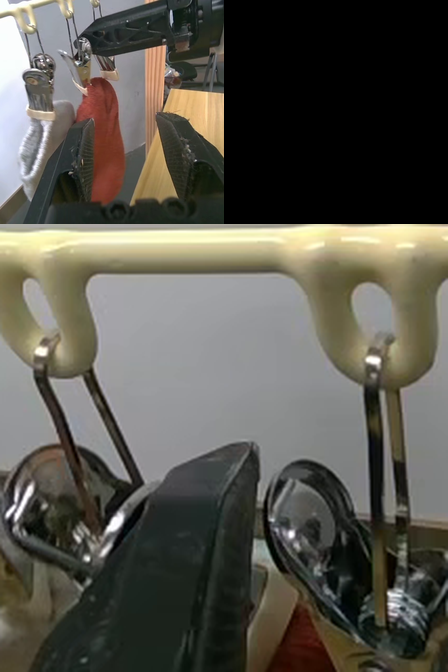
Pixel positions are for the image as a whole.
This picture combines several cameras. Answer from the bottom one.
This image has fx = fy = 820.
A string stretched from the spot at (166, 244) to the spot at (196, 505) would measure 2.3 in.
Relative to the camera, the spot at (74, 315) sits at a depth of 5.8 in.
Seen from the camera, the spot at (196, 505) lies at a depth of 3.3 in.
The distance from the camera to the spot at (112, 244) is 5.2 in.
In the depth comparison of the spot at (166, 244) and the spot at (227, 556), the closer one is the spot at (227, 556).
The camera is separated from the spot at (312, 258) by 4.5 in.
The camera's distance to the spot at (373, 239) comes out to 4.3 in.
